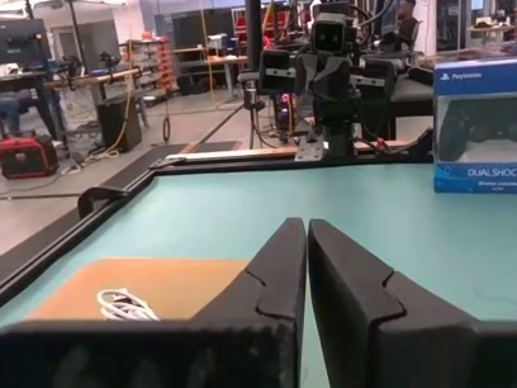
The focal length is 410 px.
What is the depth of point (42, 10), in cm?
551.1
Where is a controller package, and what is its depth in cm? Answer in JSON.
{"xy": [503, 97], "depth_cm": 59.6}
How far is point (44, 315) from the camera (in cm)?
36.2
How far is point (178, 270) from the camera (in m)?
0.425
